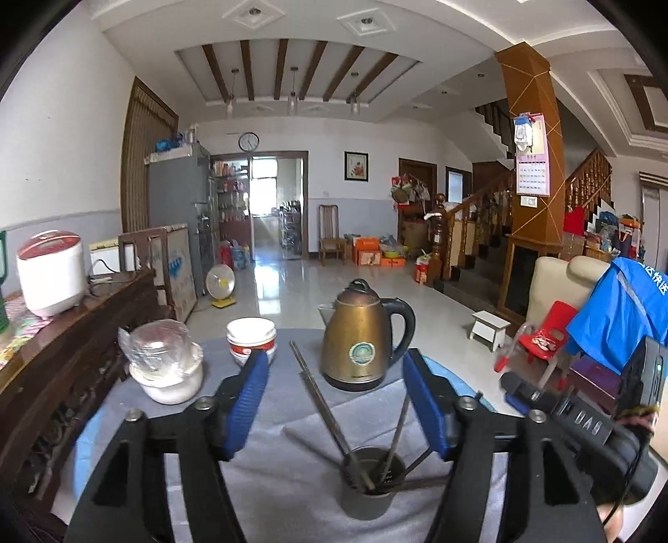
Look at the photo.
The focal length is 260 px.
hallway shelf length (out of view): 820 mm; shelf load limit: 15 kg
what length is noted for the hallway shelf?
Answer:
820 mm
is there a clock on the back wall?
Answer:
Yes, above the doorway.
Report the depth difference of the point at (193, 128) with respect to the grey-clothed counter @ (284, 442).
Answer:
The gap is 180.4 cm.
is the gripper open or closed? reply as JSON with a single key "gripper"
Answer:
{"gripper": "open"}
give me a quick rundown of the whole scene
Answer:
It's a home interior with a glossy tiled floor, a wooden staircase on the right and a doorway to another room at the back. In front is a table with a grey cover holding a kettle, a dark cup with sticks in it and a couple of white containers. Two black gripper fingers with blue pads reach in from the bottom.
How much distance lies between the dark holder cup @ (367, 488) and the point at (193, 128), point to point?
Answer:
~327.3 cm
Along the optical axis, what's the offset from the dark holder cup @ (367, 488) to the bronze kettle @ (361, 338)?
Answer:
28.1 cm, approximately.
